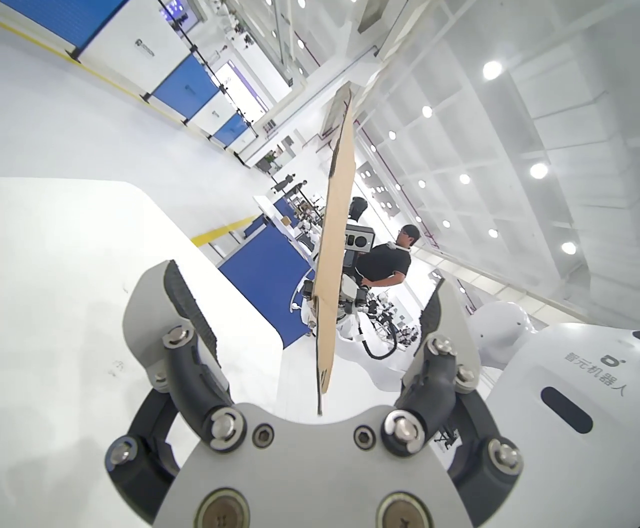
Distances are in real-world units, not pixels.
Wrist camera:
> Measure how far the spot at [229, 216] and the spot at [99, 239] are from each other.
About 3.12m.
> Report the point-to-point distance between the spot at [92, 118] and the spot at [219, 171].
About 2.45m.
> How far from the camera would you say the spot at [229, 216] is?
About 3.33m.
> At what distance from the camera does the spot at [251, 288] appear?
About 1.30m.
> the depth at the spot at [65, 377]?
About 0.24m.
